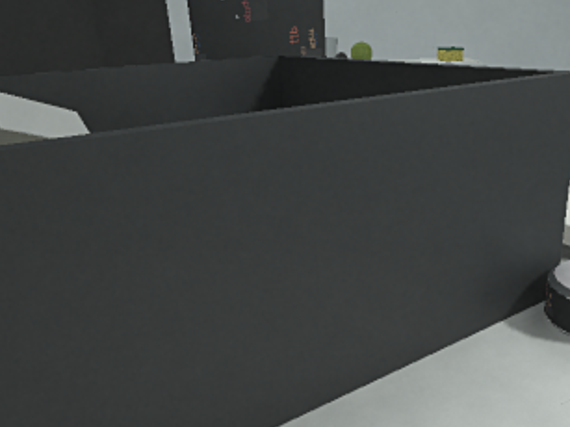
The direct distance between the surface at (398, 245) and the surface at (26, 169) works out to 19.5 cm.
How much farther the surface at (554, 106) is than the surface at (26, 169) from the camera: 15.3 cm.
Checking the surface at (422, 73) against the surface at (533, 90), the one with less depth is the surface at (533, 90).
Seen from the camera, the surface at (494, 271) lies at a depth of 39.3 cm.
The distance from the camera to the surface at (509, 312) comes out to 41.4 cm.
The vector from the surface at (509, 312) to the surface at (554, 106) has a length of 14.9 cm.
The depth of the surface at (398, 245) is 33.8 cm.
